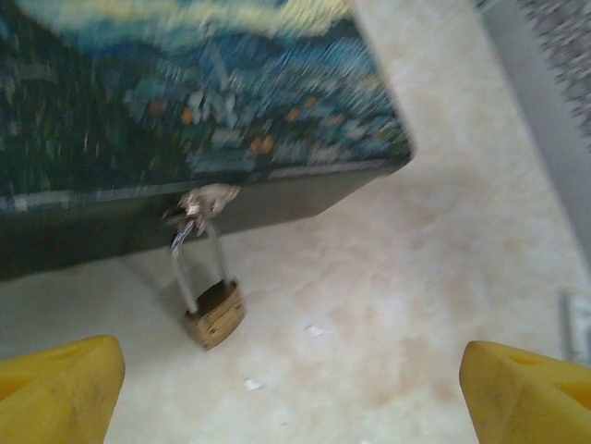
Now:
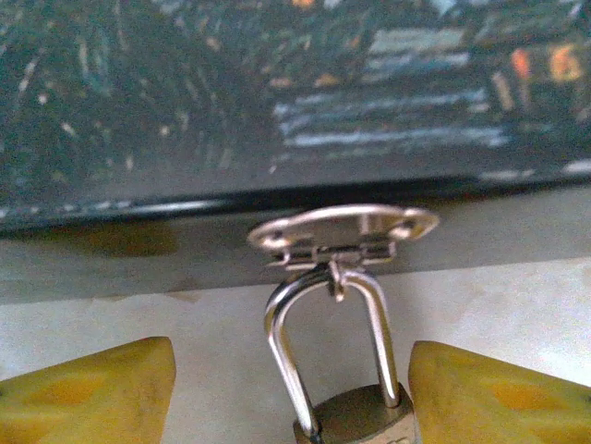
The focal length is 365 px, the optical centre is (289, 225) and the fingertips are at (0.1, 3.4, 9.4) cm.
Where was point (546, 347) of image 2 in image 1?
[283, 265]
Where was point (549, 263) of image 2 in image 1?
[279, 225]
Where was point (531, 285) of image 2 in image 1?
[272, 237]
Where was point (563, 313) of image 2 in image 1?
[288, 248]
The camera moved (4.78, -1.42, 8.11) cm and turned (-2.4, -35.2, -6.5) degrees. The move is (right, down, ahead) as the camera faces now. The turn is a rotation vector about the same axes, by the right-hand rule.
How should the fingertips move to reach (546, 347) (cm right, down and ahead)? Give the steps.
In image 1: (283, 265)
Lens distortion: small
Corrected for the turn = (283, 265) rotated by (2.4, 35.2, 6.5) degrees = (531, 269)
Disparity in y = 269 − 347 = -78 px
Pixels from centre = 269 − 225 = 44 px
Depth = (focal length × move down − pixels from centre × move ahead) ÷ disparity = (365 × (-1.42) − 44 × 8.11) ÷ (-78) = (-518.3 − 356.84) ÷ (-78) = -875.14 ÷ (-78) = 11.2 cm
Right of the camera = (x − centre x) × depth ÷ focal length = (546 − 289) × 11.2 ÷ 365 = 7.9 cm
Down from the camera = (y − centre y) × depth ÷ focal length = (347 − 225) × 11.2 ÷ 365 = 3.7 cm
Offset = (right, down, depth) − fingertips = (7.9, 3.7, 11.2) − (0.1, 3.4, 9.4) = (7.8, 0.3, 1.8) cm
Is that point where the fingertips would close? no
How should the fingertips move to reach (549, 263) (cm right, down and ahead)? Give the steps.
In image 1: (279, 225)
Lens distortion: small
Corrected for the turn = (279, 225) rotated by (2.4, 35.2, 6.5) degrees = (532, 221)
Disparity in y = 221 − 263 = -42 px
Pixels from centre = 221 − 225 = -4 px
Depth = (focal length × move down − pixels from centre × move ahead) ÷ disparity = (365 × (-1.42) − (-4) × 8.11) ÷ (-42) = (-518.3 − (-32.44)) ÷ (-42) = -485.86 ÷ (-42) = 11.6 cm
Right of the camera = (x − centre x) × depth ÷ focal length = (549 − 289) × 11.6 ÷ 365 = 8.3 cm
Down from the camera = (y − centre y) × depth ÷ focal length = (263 − 225) × 11.6 ÷ 365 = 1.2 cm
Offset = (right, down, depth) − fingertips = (8.3, 1.2, 11.6) − (0.1, 3.4, 9.4) = (8.2, -2.2, 2.2) cm
Is that point where the fingertips would close? no
